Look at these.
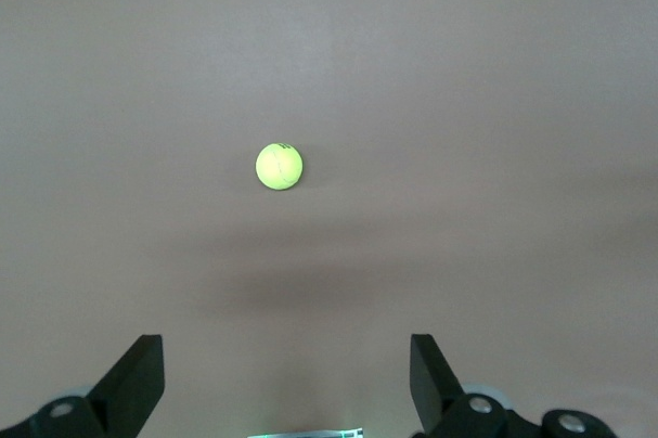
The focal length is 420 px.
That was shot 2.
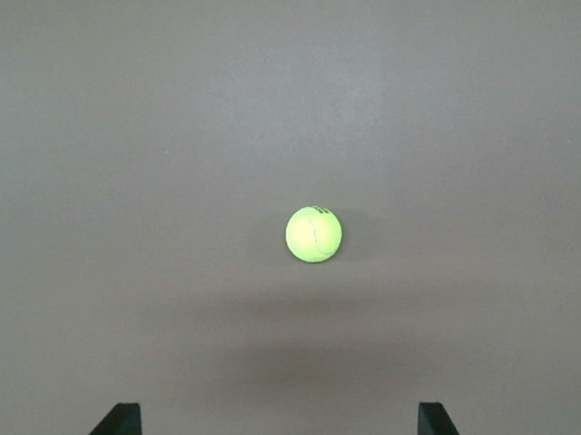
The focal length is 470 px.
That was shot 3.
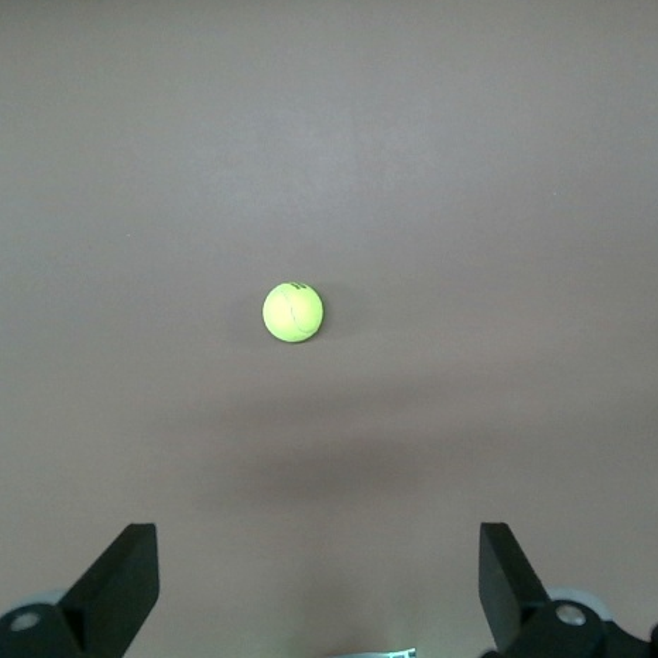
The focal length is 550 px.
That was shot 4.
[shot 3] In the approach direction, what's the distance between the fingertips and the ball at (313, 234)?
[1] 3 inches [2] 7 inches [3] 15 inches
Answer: [3] 15 inches
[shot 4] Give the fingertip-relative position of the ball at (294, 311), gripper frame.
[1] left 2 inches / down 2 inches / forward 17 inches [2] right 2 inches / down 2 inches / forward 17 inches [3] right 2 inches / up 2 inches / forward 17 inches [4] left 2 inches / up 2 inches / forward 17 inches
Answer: [4] left 2 inches / up 2 inches / forward 17 inches
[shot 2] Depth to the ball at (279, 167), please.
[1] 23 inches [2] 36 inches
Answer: [1] 23 inches
